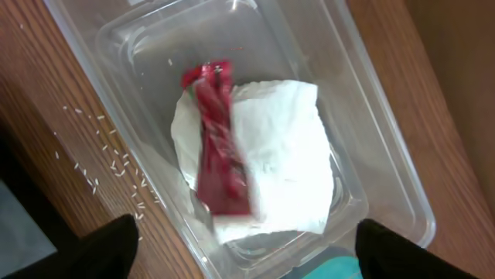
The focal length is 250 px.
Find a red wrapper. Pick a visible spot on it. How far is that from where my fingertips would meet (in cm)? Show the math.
Where the fingertips would meet: at (246, 229), depth ≈ 9.5 cm
Red wrapper: at (206, 81), depth ≈ 21.7 cm
Forward = object depth − fingertip depth = 21.7 − 9.5 = 12.2 cm
Right of the fingertips ≈ -3.5 cm
Down from the fingertips ≈ -8.4 cm
Total distance = √(forward² + right² + down²) = √(12.2² + (-3.5)² + (-8.4)²) = 15.2 cm
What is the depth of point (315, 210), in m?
0.271
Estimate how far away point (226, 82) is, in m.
0.220
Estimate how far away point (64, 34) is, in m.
0.242
